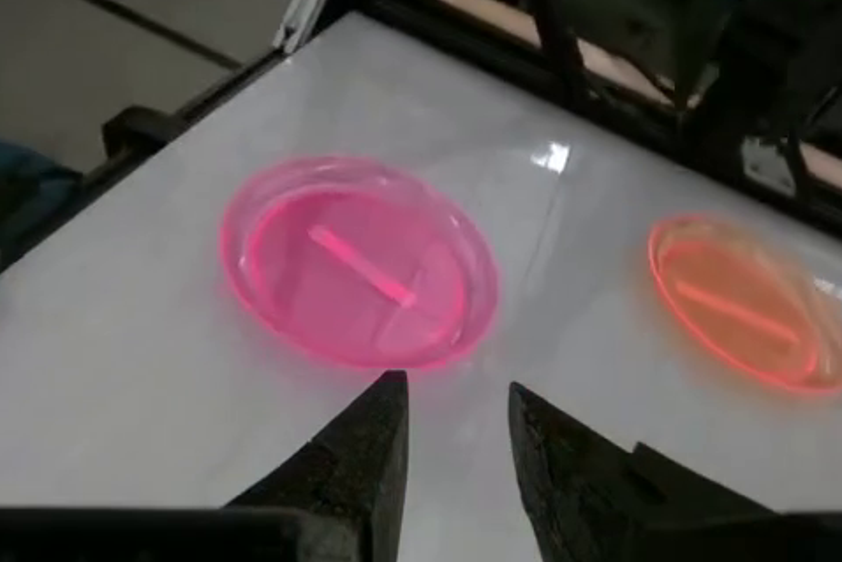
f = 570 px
Give your best guess for how wide the magenta plate at pixel (356, 289) is. 15.8 cm.
Give me the range from the camera to the magenta plate at pixel (356, 289). 30.6 cm.
